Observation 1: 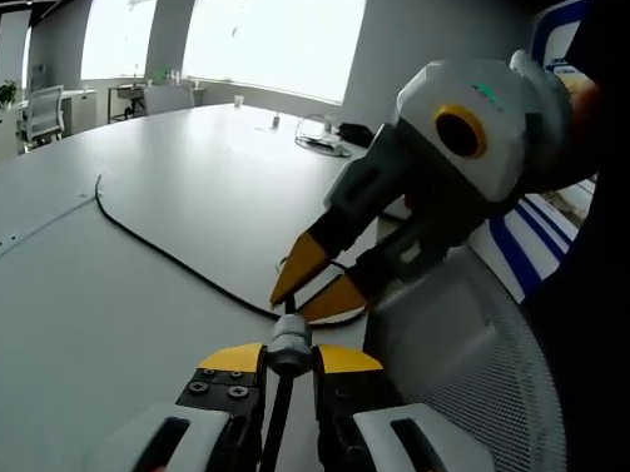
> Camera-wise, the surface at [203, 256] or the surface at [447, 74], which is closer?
The surface at [447, 74], it seems.
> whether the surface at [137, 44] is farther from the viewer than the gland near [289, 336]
yes
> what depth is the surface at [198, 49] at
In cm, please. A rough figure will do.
229cm from the camera.
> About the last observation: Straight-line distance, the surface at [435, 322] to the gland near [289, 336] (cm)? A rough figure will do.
Approximately 24cm.
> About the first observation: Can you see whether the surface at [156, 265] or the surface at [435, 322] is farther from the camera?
The surface at [156, 265].
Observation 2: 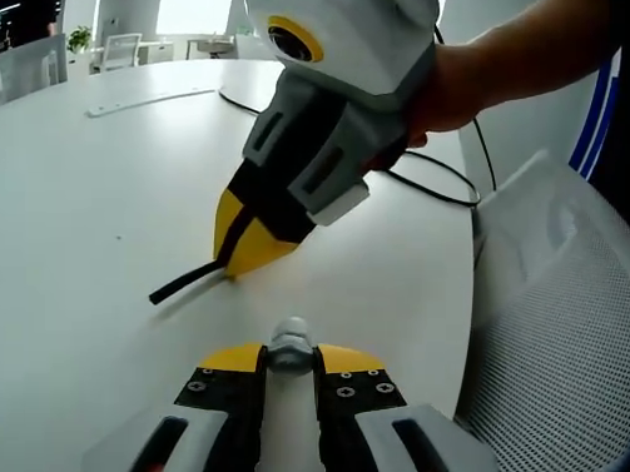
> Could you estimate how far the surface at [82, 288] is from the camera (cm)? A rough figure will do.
About 12cm from the camera.
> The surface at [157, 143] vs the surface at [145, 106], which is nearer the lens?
The surface at [157, 143], I think.
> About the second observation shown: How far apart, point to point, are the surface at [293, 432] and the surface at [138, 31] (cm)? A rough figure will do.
It's about 614cm.
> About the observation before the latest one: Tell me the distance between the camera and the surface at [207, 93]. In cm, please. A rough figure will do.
Its depth is about 248cm.
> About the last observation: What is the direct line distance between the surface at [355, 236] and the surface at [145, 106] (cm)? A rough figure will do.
Just about 43cm.
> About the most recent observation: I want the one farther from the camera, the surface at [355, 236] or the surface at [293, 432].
The surface at [355, 236] sits farther back.
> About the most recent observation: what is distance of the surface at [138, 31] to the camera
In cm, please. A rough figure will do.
The camera is 315cm from the surface at [138, 31].
